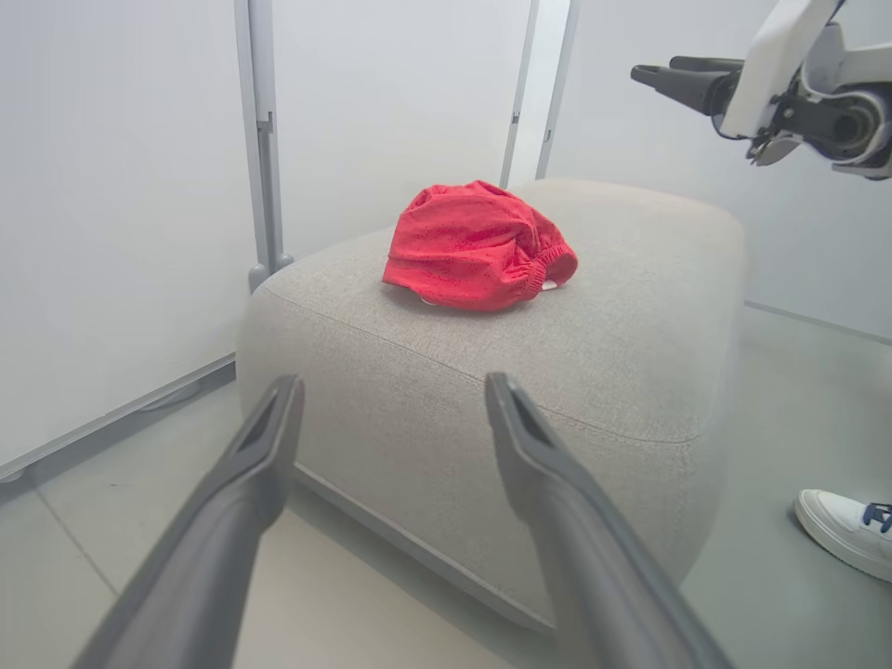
Side to side, the width of the red garment seen at column 478, row 249 is about 12.2 centimetres.
Taking its longest dimension, the red garment seen at column 478, row 249 measures about 19.3 centimetres.
Seen from the camera, the red garment seen at column 478, row 249 lies at a depth of 44.7 centimetres.
